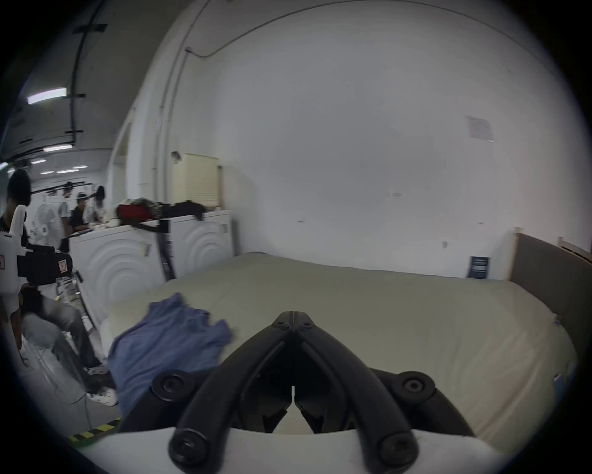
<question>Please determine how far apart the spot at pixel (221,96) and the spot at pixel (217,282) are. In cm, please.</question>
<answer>About 189.0 cm, straight-line.</answer>
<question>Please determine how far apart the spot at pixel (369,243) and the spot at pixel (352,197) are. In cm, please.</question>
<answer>About 31.2 cm, straight-line.</answer>
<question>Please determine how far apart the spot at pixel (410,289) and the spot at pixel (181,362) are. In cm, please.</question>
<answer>About 94.3 cm, straight-line.</answer>
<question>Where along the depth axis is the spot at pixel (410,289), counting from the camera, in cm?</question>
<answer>It's about 70.5 cm away.</answer>
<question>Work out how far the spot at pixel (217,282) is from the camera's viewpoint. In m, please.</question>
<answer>Depth: 0.831 m.</answer>
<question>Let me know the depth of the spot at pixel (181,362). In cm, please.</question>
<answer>About 32.5 cm from the camera.</answer>
